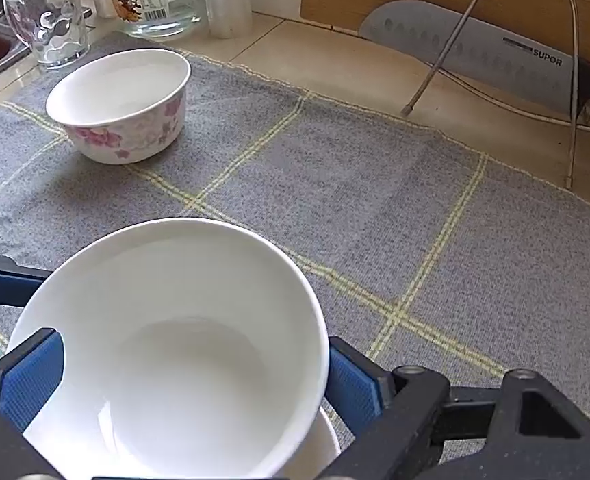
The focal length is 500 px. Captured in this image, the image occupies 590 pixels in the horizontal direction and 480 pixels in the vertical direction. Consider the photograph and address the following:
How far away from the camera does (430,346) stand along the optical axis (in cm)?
27.3

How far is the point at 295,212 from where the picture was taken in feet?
1.104

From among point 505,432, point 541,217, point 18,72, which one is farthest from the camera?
point 18,72

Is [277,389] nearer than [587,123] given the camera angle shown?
Yes

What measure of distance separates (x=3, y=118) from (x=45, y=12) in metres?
0.118

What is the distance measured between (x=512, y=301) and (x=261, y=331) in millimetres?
196

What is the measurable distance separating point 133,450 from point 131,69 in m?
0.332

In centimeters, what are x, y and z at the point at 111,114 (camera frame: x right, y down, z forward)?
(-15.0, -10.5, 39.4)

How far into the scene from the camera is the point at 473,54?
1.155 feet

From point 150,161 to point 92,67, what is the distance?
4.01 inches

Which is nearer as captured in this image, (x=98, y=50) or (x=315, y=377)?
(x=315, y=377)

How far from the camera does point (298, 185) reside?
0.352 meters

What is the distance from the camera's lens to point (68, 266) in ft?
0.497

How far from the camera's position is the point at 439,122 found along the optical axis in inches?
15.63

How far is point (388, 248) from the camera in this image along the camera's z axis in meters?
0.316

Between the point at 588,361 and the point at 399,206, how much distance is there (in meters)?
0.161

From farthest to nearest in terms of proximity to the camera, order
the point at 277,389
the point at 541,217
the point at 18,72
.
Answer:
1. the point at 18,72
2. the point at 541,217
3. the point at 277,389

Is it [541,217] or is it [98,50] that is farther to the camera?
[98,50]

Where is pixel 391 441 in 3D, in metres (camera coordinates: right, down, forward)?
(0.015, 0.029, 0.070)

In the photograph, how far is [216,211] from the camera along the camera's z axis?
1.111 ft

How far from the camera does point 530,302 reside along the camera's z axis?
0.288 meters

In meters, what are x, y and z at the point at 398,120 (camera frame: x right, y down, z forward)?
(0.085, -0.094, 0.397)

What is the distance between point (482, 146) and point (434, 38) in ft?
0.294
